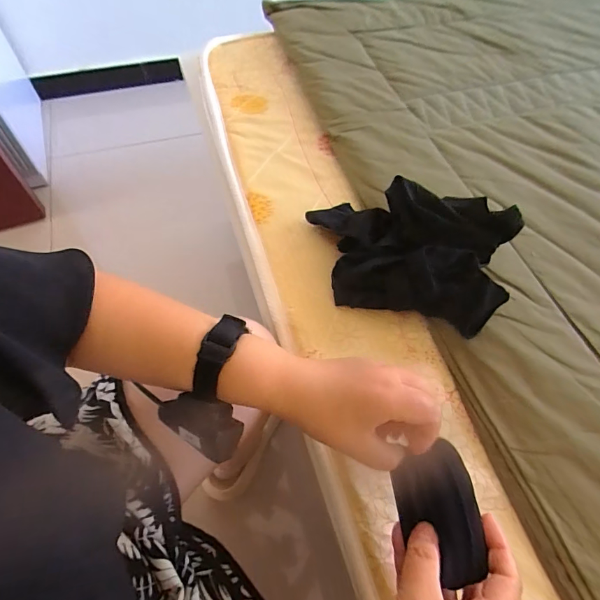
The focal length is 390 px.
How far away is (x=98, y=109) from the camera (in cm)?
158.9

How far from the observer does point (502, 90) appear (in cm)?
72.1

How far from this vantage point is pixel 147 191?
1228 mm

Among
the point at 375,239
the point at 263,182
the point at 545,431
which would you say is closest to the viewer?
the point at 545,431

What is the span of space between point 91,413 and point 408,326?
0.362 metres

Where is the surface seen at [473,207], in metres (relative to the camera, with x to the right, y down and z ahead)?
(0.209, -0.112, 0.472)

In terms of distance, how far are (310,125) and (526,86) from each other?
415mm

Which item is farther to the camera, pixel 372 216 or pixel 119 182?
pixel 119 182

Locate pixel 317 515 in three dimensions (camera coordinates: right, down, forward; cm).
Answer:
(5.2, 62.8, 114.4)

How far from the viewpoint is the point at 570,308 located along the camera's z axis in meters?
0.472

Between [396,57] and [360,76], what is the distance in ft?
0.328

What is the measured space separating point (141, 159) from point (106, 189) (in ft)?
0.483

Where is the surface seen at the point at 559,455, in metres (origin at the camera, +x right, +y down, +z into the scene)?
(0.257, 0.154, 0.388)

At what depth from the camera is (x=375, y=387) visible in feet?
0.956

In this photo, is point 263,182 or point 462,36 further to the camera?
point 462,36

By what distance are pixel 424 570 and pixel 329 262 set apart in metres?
0.356

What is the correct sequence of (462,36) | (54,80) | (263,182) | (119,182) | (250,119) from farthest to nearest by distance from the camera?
(54,80)
(119,182)
(462,36)
(250,119)
(263,182)

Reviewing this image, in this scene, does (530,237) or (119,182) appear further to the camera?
(119,182)

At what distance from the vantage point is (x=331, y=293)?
1.628ft

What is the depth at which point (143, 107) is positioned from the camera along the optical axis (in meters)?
1.622

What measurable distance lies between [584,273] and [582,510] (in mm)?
284

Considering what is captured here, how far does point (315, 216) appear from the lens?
549 millimetres

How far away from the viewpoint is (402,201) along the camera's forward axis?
479mm
